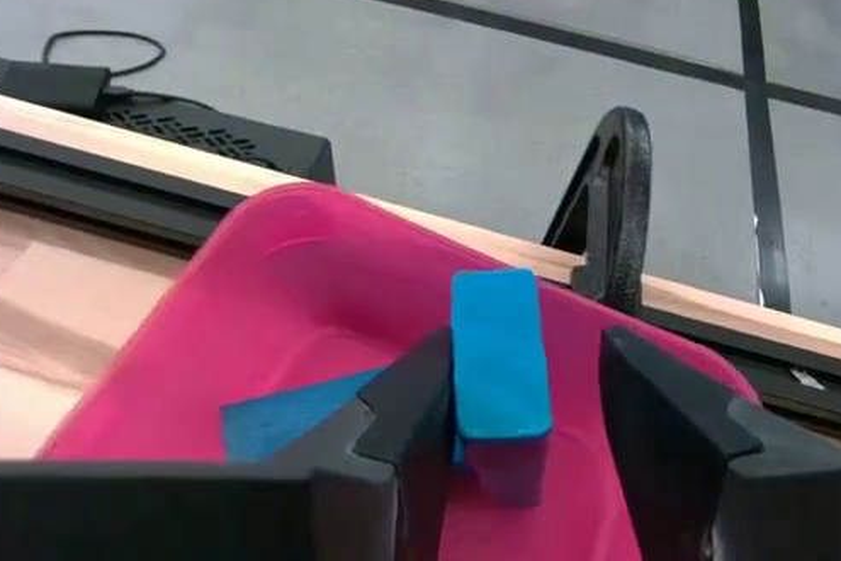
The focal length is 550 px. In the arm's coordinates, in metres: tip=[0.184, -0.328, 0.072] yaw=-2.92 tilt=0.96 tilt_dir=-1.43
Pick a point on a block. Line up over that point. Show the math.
Block: pixel (500, 357)
Going straight down, the gripper lands at: (527, 353)
Gap right in the image: about -0.008 m
Gap up in the image: about -0.008 m
Image right, in the arm's axes = (cos(yaw), sin(yaw)) = (cos(-2.92), sin(-2.92)) = (-0.976, -0.220)
Image up, in the arm's axes = (-sin(yaw), cos(yaw)) = (0.220, -0.976)
Move = gap right * image right + gap up * image up = -0.008 * (-0.976, -0.220) + (-0.008) * (0.220, -0.976) = (0.006, 0.010) m
New position = tip + move = (0.184, -0.328) + (0.006, 0.010) = (0.190, -0.318) m
Distance to move = sqrt(0.006^2 + 0.010^2) = 0.012 m
Lined up already (within 0.02 m)? 0.012 < 0.02, so yes
